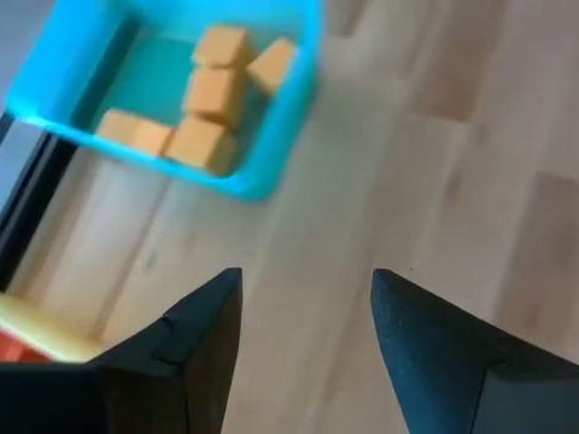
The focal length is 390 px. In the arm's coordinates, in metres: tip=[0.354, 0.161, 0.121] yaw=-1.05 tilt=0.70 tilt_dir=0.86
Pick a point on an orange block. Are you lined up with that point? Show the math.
Orange block: at (204, 146)
Where the gripper would land if lowered straight down: (355, 317)
Gap right in the picture ≈ -0.086 m
Gap up in the picture ≈ 0.106 m
Picture right, in the arm's axes = (cos(yaw), sin(yaw)) = (cos(-1.05), sin(-1.05)) = (0.498, -0.867)
Picture up, in the arm's axes = (-sin(yaw), cos(yaw)) = (0.867, 0.498)
Move = gap right × picture right + gap up × picture up = -0.086 × (0.498, -0.867) + 0.106 × (0.867, 0.498) = (0.049, 0.127) m
Goal = tip + move = (0.354, 0.161) + (0.049, 0.127) = (0.403, 0.288) m
Length of the move = √(0.049² + 0.127²) = 0.136 m
Lined up (within 0.02 m)? 0.136 ≥ 0.02, so no
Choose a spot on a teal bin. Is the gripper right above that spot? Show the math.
Teal bin: at (110, 59)
Where the gripper would land if lowered straight down: (355, 317)
Gap right in the picture ≈ -0.182 m
Gap up in the picture ≈ 0.205 m
Picture right, in the arm's axes = (cos(yaw), sin(yaw)) = (cos(-1.05), sin(-1.05)) = (0.498, -0.867)
Picture up, in the arm's axes = (-sin(yaw), cos(yaw)) = (0.867, 0.498)
Move = gap right × picture right + gap up × picture up = -0.182 × (0.498, -0.867) + 0.205 × (0.867, 0.498) = (0.087, 0.260) m
Goal = tip + move = (0.354, 0.161) + (0.087, 0.260) = (0.441, 0.421) m
Length of the move = √(0.087² + 0.260²) = 0.274 m
Lined up (within 0.02 m)? 0.274 ≥ 0.02, so no
